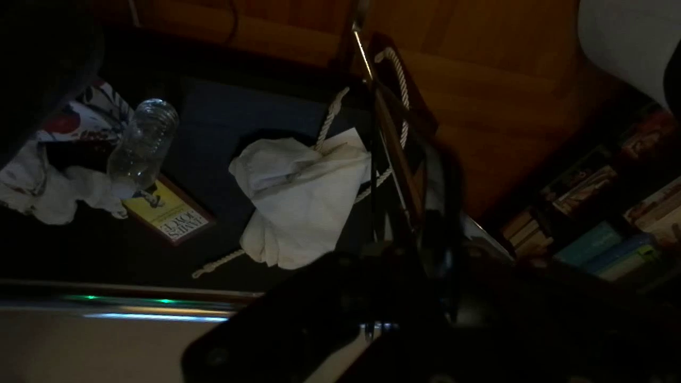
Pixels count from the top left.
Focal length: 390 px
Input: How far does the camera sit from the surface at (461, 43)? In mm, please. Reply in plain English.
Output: The surface at (461, 43) sits 1144 mm from the camera.
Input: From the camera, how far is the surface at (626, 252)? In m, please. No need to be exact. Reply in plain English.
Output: The estimated depth of the surface at (626, 252) from the camera is 1.15 m.
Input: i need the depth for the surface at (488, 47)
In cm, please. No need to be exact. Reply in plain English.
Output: The surface at (488, 47) has a depth from the camera of 116 cm.
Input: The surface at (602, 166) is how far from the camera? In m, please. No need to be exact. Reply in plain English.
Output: The range from the camera to the surface at (602, 166) is 1.28 m.
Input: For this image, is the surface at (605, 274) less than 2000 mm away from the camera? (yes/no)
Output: Yes.
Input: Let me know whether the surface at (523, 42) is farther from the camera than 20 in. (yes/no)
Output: Yes.
